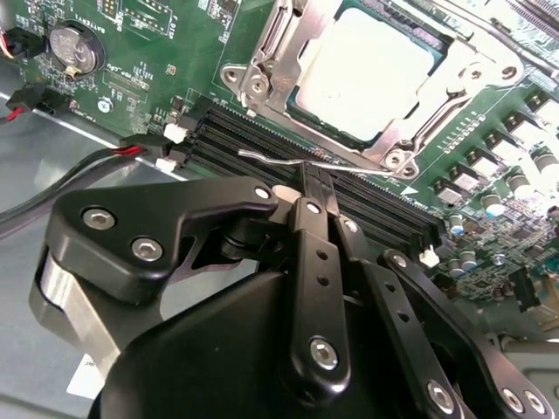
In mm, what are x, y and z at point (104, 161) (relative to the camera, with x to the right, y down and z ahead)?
(-73, -20, 144)

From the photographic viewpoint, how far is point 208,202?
97mm

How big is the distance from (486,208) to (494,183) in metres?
0.012

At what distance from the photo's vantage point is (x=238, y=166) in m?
0.179

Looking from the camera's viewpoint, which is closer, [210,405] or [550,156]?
[210,405]

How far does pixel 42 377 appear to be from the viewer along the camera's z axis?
0.367 ft

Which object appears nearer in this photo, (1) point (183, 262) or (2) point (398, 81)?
(1) point (183, 262)

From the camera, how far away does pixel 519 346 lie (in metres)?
0.180

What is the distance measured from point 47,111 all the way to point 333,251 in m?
0.161

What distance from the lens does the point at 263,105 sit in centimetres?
15.1

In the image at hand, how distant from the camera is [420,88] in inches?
5.15

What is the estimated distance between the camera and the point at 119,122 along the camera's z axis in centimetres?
17.8

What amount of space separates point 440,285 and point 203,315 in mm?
193

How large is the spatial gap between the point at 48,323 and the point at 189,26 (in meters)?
0.117

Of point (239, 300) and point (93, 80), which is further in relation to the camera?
point (93, 80)

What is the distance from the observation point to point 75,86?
168 mm

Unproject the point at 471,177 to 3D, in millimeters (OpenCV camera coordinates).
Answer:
(87, -14, 155)
